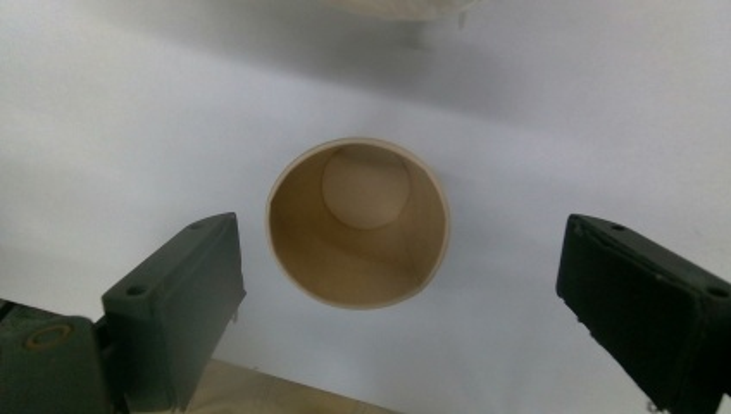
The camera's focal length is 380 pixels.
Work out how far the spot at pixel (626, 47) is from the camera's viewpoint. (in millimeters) 200
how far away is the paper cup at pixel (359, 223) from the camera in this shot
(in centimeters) 22.8
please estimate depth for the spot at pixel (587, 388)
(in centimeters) 25.5
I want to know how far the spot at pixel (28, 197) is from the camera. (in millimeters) 239
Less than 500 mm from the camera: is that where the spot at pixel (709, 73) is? yes
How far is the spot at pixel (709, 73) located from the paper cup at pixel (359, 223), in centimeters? 20.8
